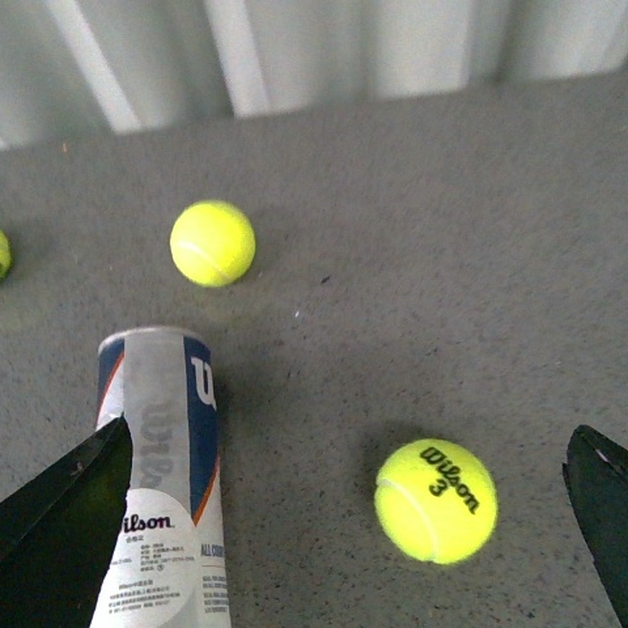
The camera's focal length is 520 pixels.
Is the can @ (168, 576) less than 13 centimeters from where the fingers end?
No.
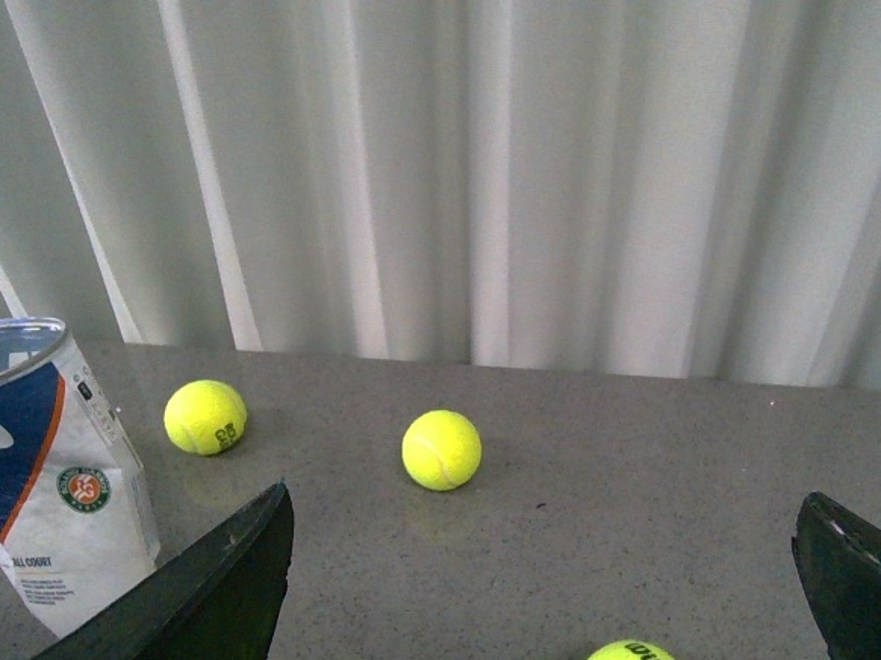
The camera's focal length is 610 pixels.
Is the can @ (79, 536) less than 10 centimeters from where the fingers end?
No.
